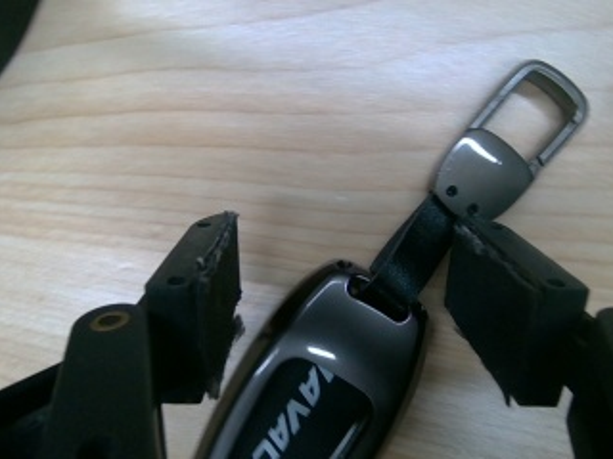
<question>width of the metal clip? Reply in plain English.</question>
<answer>Maybe 0.021 metres.</answer>
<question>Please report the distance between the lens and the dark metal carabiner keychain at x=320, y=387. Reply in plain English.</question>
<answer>Roughly 0.085 metres.</answer>
